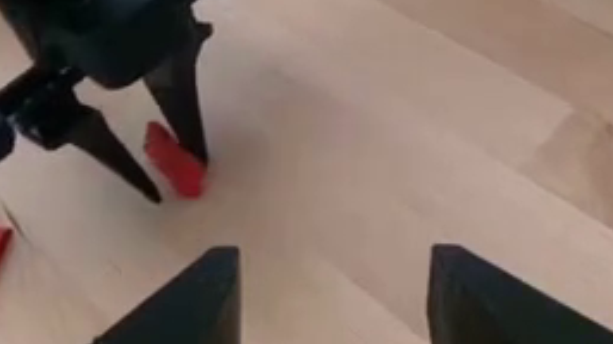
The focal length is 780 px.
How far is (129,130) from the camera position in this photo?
45.2cm

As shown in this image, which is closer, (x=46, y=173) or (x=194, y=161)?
(x=194, y=161)

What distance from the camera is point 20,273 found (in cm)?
41.6

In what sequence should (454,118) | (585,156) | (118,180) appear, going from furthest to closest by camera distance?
(118,180)
(454,118)
(585,156)

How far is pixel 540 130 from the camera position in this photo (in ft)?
1.283

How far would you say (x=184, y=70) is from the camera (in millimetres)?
393

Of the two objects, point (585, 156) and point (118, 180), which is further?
point (118, 180)

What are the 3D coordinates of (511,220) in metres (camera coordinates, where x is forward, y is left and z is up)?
(0.369, -0.095, -0.023)

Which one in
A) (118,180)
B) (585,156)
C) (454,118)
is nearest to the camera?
(585,156)

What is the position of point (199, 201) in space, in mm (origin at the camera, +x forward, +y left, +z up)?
(414, 58, -16)

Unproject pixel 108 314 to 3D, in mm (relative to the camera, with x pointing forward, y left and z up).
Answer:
(390, 101, -72)

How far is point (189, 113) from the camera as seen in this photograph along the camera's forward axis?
1.332 ft

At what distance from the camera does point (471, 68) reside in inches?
16.55

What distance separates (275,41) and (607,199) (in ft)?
0.679

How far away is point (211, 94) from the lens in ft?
1.485

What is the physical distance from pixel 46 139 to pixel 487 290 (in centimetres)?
30.2

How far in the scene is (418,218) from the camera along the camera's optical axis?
380 mm

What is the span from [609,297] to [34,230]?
0.973 feet

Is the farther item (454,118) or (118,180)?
(118,180)

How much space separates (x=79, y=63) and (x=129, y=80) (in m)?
0.024

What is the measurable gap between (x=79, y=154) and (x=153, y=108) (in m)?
0.051

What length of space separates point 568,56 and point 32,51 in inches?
10.69

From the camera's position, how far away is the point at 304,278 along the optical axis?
0.376 metres
